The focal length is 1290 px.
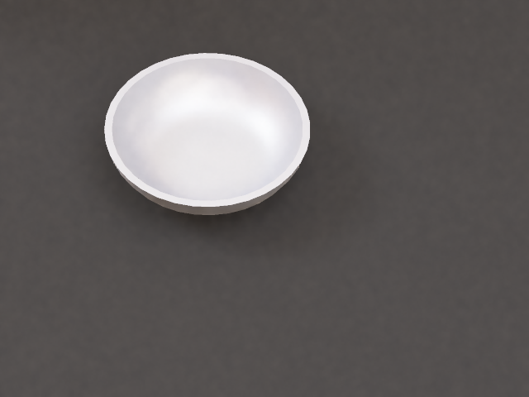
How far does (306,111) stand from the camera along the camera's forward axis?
1.722 ft

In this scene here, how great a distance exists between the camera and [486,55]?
0.582 meters

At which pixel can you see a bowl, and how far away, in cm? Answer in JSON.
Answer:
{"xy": [207, 133], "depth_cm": 54.2}

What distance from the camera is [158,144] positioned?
0.537 metres

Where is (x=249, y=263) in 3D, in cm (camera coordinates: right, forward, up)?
(-0.6, 50.6, -2.5)

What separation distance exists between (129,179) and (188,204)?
0.086 ft

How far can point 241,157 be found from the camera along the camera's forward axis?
0.534 meters

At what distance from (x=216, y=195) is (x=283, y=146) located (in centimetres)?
3.5

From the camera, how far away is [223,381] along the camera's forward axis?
47.2 centimetres

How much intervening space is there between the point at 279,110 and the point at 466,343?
12.6 centimetres

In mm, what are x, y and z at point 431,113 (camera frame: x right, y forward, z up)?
(73, 558, 37)

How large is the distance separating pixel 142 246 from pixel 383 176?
0.105 metres

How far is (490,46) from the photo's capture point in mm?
585

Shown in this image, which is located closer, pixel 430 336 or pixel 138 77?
pixel 430 336

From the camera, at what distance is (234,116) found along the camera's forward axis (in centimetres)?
54.7

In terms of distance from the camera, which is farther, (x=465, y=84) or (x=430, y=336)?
(x=465, y=84)

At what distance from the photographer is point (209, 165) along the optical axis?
53.1 cm

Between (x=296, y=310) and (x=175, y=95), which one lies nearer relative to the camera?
(x=296, y=310)
